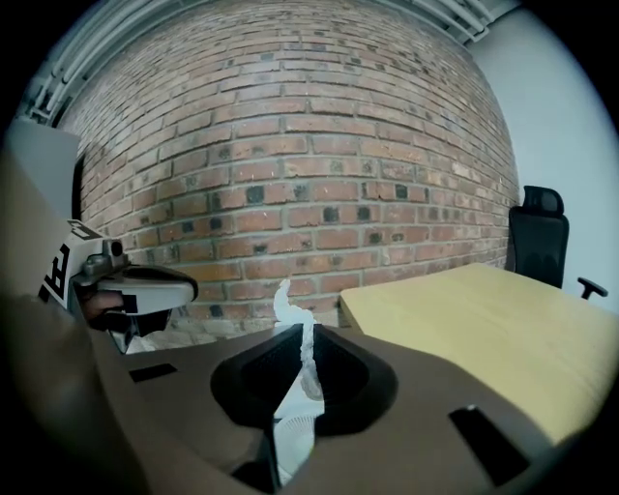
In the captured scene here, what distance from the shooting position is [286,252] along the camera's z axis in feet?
1.14

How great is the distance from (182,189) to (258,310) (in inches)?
14.91

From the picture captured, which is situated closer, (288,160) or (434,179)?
(288,160)

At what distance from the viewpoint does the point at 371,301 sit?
0.29 m

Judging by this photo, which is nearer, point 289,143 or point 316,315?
point 289,143

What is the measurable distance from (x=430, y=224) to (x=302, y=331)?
0.49m

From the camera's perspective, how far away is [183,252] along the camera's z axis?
1.036ft

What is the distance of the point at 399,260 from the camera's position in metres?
0.38

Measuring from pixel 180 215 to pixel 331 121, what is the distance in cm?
45.0

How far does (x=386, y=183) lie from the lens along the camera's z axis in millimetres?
336

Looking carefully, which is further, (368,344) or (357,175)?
(357,175)

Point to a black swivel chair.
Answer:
(539, 232)

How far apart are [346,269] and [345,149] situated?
0.30m

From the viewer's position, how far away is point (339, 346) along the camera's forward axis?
0.07 metres

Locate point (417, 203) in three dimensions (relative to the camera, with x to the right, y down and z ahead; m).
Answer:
(0.311, -0.138, 0.354)

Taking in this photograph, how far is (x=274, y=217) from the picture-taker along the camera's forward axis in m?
0.33

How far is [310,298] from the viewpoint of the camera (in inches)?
14.85

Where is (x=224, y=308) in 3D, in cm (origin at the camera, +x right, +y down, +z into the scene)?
(-23.8, 16.2, 35.9)
